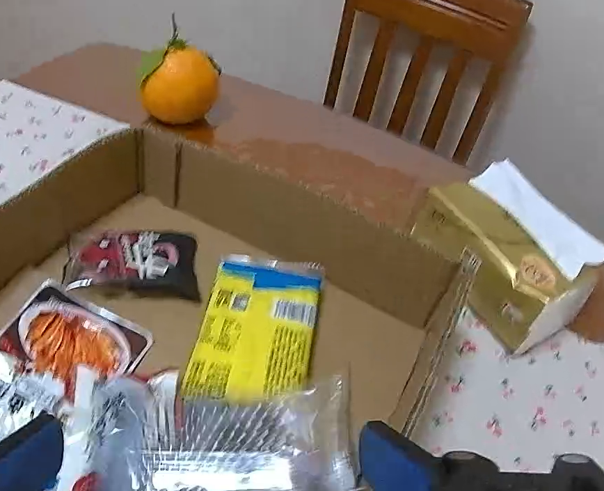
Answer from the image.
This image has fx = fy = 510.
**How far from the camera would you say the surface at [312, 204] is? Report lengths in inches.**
13.3 inches

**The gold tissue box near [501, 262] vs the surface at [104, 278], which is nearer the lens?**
the surface at [104, 278]

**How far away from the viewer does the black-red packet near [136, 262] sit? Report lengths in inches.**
12.2 inches

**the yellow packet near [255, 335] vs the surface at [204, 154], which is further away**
the surface at [204, 154]

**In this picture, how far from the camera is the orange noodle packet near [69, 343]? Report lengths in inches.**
10.5 inches

